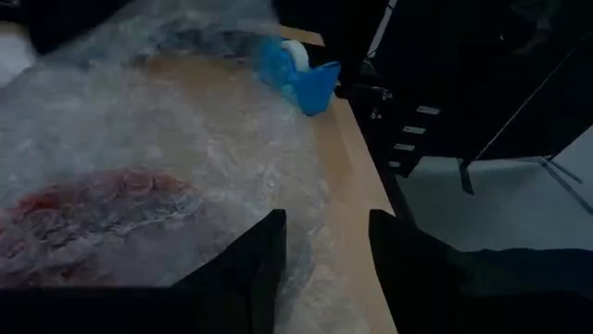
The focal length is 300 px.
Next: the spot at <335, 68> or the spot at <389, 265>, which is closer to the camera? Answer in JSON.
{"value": "spot at <389, 265>"}
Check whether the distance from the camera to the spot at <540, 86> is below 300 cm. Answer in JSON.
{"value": true}
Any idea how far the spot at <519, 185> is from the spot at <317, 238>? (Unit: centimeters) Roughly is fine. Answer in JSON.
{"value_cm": 201}
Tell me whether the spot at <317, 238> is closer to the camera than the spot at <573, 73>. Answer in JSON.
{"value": true}
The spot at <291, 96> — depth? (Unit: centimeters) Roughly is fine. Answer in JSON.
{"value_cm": 40}
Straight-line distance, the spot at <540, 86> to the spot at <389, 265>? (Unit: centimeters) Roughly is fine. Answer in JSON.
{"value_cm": 175}
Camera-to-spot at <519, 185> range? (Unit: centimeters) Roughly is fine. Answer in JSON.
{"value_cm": 178}
